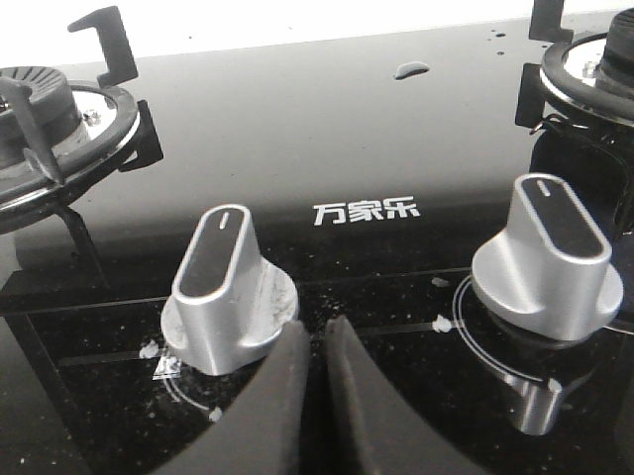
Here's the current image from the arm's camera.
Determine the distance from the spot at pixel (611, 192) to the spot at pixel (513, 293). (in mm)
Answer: 108 mm
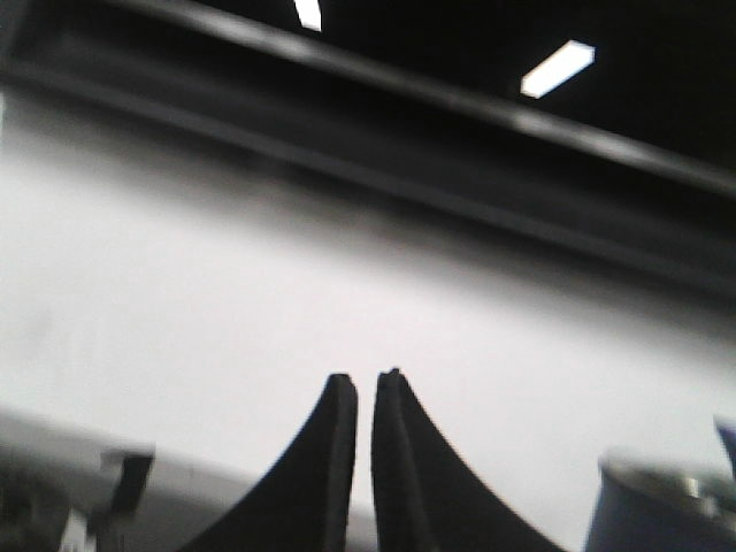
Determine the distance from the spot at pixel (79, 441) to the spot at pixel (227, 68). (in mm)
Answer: 395 mm
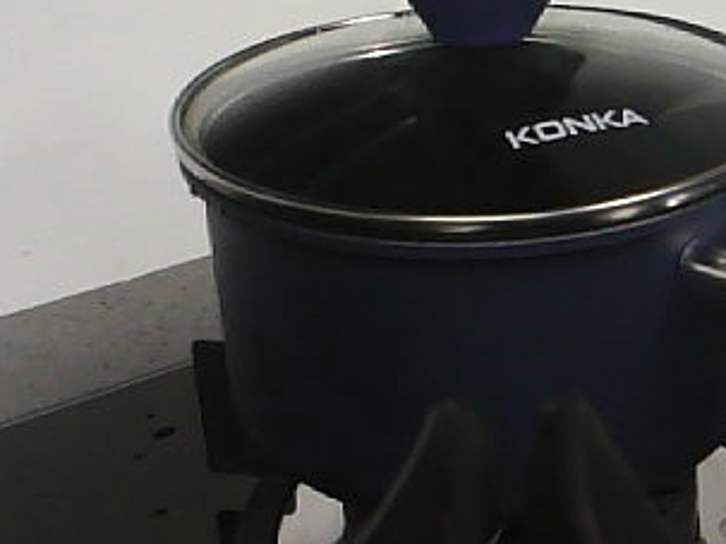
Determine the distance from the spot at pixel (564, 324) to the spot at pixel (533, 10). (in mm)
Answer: 92 mm
